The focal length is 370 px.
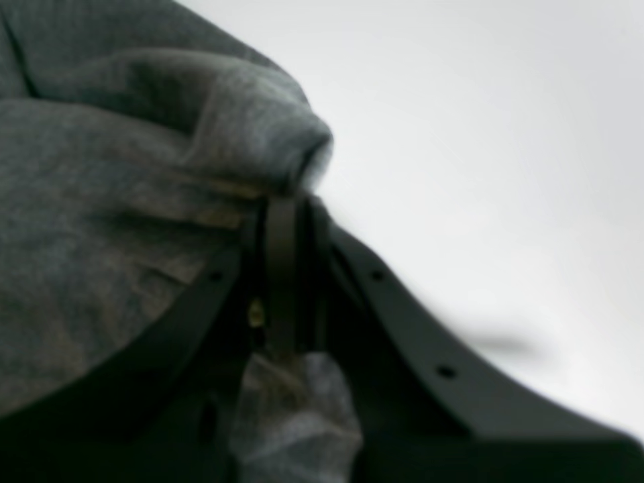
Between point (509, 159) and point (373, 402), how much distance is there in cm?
9.5

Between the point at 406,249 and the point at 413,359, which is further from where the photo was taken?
the point at 406,249

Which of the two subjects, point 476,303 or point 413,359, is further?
point 476,303

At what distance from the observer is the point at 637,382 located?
0.130m

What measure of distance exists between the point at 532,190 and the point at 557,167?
1.0 centimetres

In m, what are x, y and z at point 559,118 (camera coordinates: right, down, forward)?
(0.078, -0.041, 0.126)

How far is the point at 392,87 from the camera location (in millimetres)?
131

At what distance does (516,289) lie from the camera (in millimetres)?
133

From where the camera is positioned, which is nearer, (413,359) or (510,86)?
(413,359)

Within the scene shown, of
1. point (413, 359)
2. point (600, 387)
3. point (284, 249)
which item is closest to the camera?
point (413, 359)

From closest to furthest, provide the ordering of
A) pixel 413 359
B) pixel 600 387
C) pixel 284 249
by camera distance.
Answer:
1. pixel 413 359
2. pixel 284 249
3. pixel 600 387

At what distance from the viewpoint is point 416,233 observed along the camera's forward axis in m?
0.134

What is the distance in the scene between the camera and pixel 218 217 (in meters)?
0.119

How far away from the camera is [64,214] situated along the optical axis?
0.389 ft

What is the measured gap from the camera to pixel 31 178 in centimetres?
11.7

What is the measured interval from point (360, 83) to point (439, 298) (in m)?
0.082

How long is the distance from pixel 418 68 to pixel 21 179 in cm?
14.0

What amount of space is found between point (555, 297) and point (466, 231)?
0.037 m

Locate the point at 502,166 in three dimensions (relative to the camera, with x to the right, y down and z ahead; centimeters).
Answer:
(6.1, -2.5, 12.9)

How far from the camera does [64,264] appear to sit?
120 millimetres

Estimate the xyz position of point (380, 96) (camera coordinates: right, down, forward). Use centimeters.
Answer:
(2.0, -5.1, 13.1)

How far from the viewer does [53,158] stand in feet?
0.383
